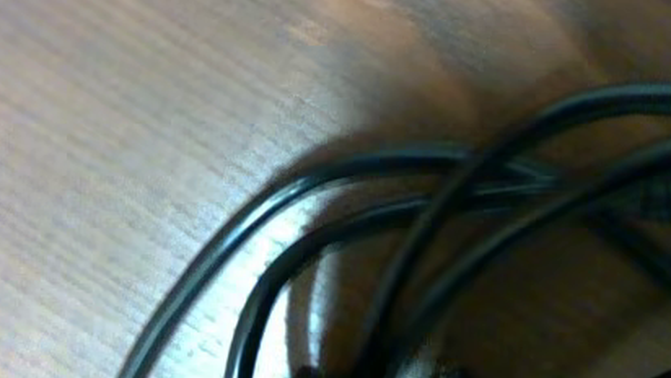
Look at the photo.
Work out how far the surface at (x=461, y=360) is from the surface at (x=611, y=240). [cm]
It comes to 3.3 cm.
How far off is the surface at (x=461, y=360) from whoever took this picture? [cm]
9.3 cm.
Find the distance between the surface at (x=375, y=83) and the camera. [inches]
Roughly 3.4 in from the viewpoint.
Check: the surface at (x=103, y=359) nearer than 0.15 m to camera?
Yes.
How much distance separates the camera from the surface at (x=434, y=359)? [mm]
The surface at (x=434, y=359) sits about 94 mm away.
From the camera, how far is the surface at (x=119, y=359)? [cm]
10.9 cm from the camera.
